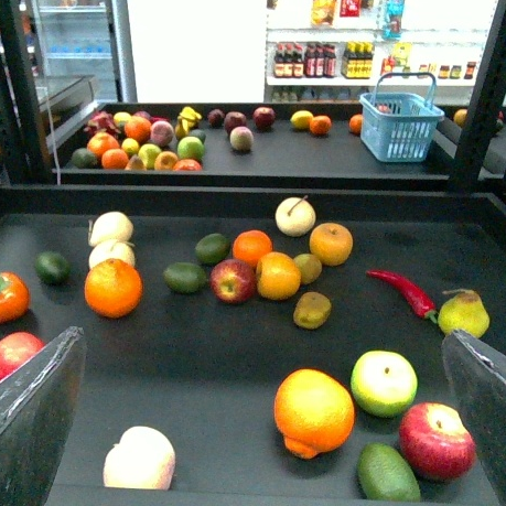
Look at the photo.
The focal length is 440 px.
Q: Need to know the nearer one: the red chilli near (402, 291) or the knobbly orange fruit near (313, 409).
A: That's the knobbly orange fruit.
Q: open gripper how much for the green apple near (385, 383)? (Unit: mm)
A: Best guess: 82 millimeters.
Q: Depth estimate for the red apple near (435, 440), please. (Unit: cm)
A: The red apple near (435, 440) sits about 48.4 centimeters away.
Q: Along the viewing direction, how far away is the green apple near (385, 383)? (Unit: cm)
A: 56.3 centimeters.
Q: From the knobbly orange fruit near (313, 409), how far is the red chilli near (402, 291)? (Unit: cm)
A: Somewhere around 38.0 centimeters.
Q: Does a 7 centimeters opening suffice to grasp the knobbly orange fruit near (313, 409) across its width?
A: no
